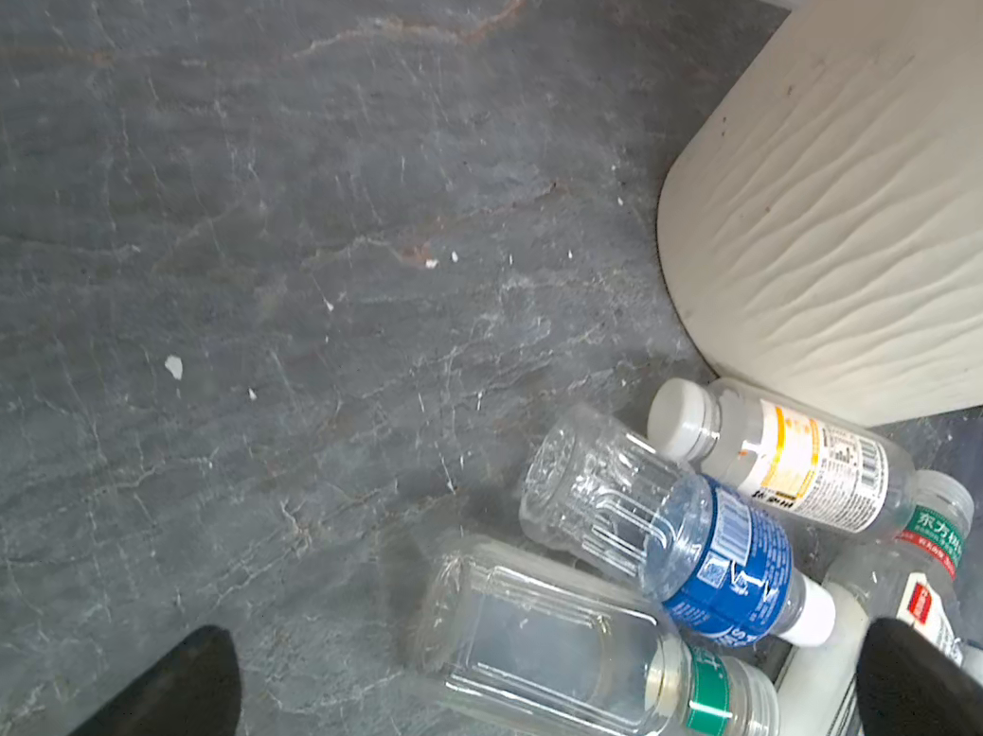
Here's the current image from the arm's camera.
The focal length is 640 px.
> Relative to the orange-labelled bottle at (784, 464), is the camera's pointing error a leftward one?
yes
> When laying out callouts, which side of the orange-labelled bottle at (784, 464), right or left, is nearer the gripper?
left
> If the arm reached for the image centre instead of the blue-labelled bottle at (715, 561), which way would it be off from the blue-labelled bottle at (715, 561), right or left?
left
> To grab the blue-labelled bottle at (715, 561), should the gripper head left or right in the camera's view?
right
